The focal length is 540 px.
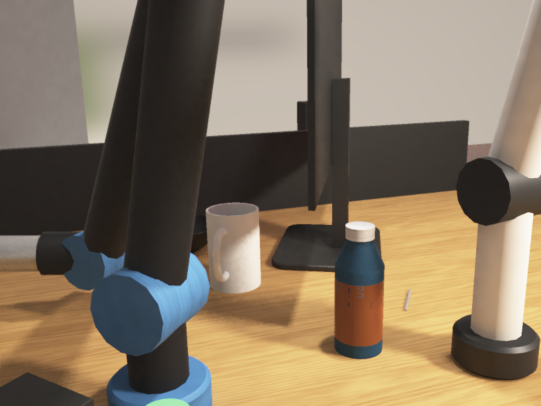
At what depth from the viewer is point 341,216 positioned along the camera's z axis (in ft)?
2.87

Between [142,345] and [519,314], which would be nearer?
[142,345]

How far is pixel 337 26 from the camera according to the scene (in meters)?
0.94

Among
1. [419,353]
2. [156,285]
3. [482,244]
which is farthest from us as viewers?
[419,353]

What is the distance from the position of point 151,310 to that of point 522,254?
0.34 metres

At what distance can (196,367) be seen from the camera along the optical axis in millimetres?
499

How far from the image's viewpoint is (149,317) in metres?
0.42

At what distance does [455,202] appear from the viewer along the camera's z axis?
47.14 inches

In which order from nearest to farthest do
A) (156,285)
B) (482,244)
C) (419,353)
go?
(156,285) < (482,244) < (419,353)

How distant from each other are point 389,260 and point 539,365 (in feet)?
1.06

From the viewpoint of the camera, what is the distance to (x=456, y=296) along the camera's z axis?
72.1 centimetres

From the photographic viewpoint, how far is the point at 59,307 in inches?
28.14

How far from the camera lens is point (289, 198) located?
1.18 m

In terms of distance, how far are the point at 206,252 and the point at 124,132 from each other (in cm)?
45.2

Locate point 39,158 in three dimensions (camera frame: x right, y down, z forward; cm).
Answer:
(-42.6, -8.3, 100.2)

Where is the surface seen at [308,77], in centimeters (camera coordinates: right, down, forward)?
(4.0, -13.1, 56.8)

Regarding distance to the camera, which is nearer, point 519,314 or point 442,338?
point 519,314

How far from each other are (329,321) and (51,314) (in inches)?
13.89

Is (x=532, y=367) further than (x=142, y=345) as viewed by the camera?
Yes

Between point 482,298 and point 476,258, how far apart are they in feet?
0.13

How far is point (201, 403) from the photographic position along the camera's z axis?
46.5cm

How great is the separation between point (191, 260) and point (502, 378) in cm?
32.0

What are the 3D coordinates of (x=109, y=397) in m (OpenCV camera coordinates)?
(-0.137, 0.165, 0.462)
